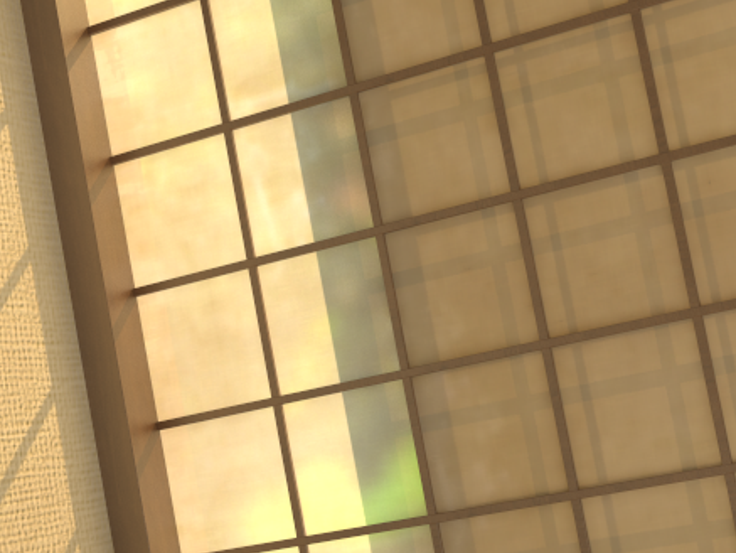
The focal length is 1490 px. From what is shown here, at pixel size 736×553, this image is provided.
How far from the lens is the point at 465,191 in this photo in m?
2.51

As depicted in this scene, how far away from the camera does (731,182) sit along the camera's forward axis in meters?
2.32

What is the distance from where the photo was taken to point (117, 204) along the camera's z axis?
2793 millimetres

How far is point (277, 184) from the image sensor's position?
2660 mm

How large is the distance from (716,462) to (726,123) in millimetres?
530

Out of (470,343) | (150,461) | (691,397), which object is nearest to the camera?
(691,397)

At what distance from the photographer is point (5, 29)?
8.97ft

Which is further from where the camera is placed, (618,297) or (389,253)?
(389,253)

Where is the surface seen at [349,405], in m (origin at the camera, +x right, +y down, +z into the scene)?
(-0.03, 0.22, 2.59)

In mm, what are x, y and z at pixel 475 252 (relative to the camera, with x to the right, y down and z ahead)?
(181, -41, 2495)

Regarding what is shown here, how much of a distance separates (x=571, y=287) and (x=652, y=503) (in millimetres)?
370

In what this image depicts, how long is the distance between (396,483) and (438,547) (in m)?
0.13

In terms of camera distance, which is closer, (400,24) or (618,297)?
(618,297)

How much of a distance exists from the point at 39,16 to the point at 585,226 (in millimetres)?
1091

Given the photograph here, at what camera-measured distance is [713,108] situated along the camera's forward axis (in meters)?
2.33

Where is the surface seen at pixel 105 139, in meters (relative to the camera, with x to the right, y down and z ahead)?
(-0.49, -0.25, 2.81)

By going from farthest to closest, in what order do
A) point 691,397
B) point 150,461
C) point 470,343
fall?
point 150,461 → point 470,343 → point 691,397

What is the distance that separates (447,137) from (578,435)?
1.79 ft

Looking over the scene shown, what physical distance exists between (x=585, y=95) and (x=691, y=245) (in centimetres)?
30

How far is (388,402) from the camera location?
8.38ft

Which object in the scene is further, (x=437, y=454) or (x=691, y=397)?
(x=437, y=454)

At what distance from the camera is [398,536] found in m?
2.54

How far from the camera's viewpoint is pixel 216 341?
2.70 m
